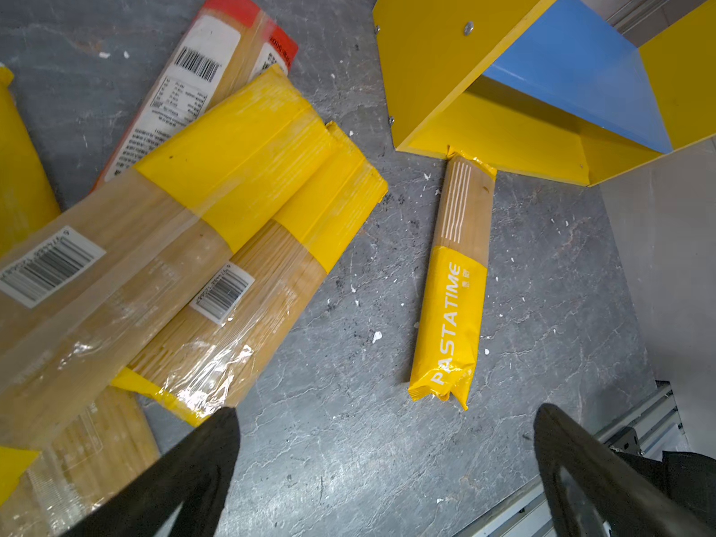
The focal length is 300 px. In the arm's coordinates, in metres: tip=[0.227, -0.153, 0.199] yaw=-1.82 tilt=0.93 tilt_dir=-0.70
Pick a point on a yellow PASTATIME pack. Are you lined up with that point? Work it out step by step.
Yellow PASTATIME pack: pixel (449, 325)
Spot straight below the gripper: (268, 390)
Error right in the image ≈ 0.171 m
Error up in the image ≈ 0.054 m
Image right, in the arm's axes = (cos(yaw), sin(yaw)) = (cos(-1.82), sin(-1.82)) = (-0.247, -0.969)
Image up, in the arm's axes = (-sin(yaw), cos(yaw)) = (0.969, -0.247)
Move = error right · image right + error up · image up = 0.171 · (-0.247, -0.969) + 0.054 · (0.969, -0.247) = (0.010, -0.179) m
New position = tip + move = (0.227, -0.153) + (0.010, -0.179) = (0.237, -0.332) m
Length of the move = √(0.010² + (-0.179)²) = 0.179 m
Lined up (within 0.02 m)? 0.179 ≥ 0.02, so no
